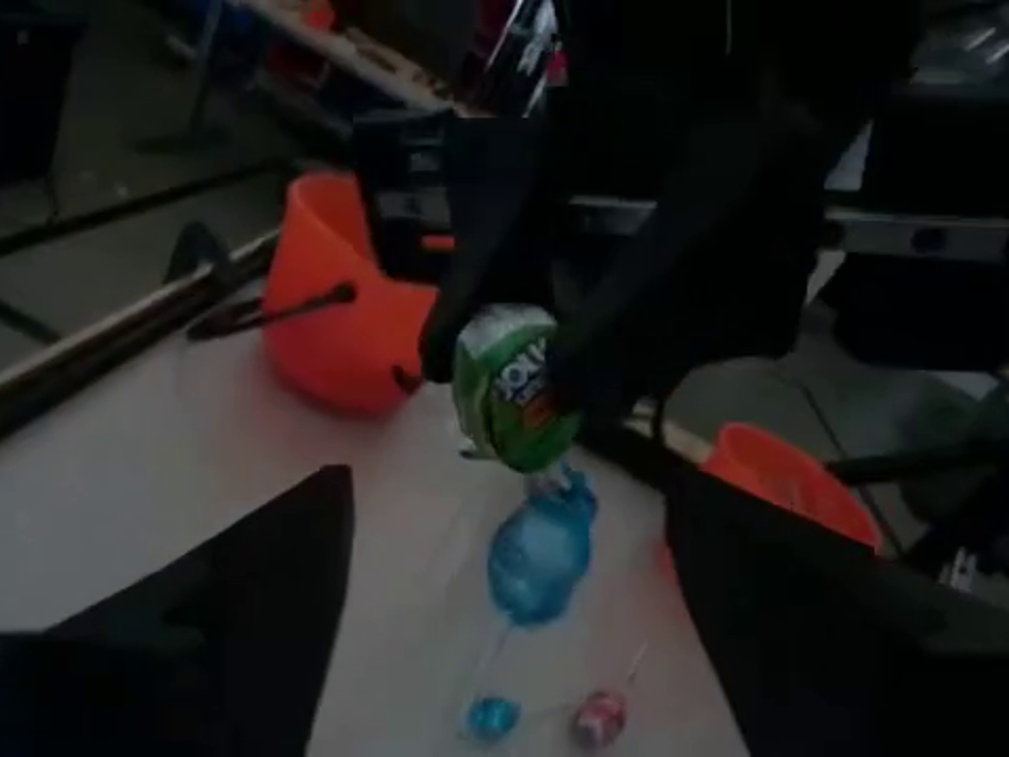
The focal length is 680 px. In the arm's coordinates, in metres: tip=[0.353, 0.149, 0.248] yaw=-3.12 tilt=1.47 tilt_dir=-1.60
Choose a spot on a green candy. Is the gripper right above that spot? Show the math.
Green candy: pixel (516, 383)
Where the gripper would land: below the image
Error right in the image ≈ -0.003 m
Error up in the image ≈ 0.028 m
Image right, in the arm's axes = (cos(yaw), sin(yaw)) = (cos(-3.12), sin(-3.12)) = (-1.000, -0.022)
Image up, in the arm's axes = (-sin(yaw), cos(yaw)) = (0.022, -1.000)
Move = error right × image right + error up × image up = -0.003 × (-1.000, -0.022) + 0.028 × (0.022, -1.000) = (0.004, -0.028) m
New position = tip + move = (0.353, 0.149) + (0.004, -0.028) = (0.357, 0.121) m
Length of the move = √(0.004² + (-0.028)²) = 0.028 m
Lined up (within 0.02 m)? 0.028 ≥ 0.02, so no
